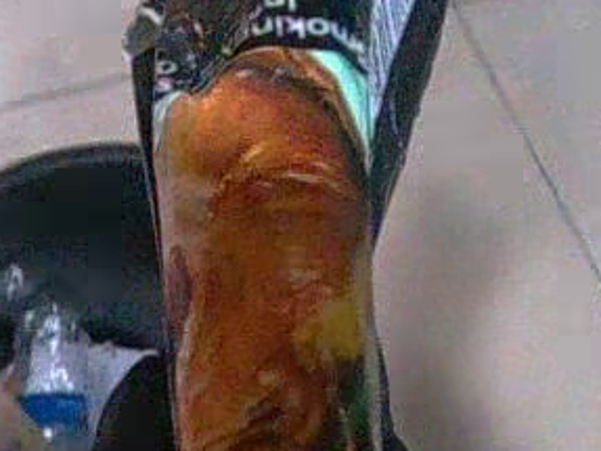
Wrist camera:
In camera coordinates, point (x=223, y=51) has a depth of 8.3 centimeters.
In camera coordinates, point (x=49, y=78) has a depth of 72.7 centimeters.
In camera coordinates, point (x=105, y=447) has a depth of 6.9 centimeters.
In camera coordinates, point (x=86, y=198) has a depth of 45.1 centimeters.
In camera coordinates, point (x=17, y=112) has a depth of 70.6 centimeters.
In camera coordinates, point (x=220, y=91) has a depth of 7.8 centimeters.
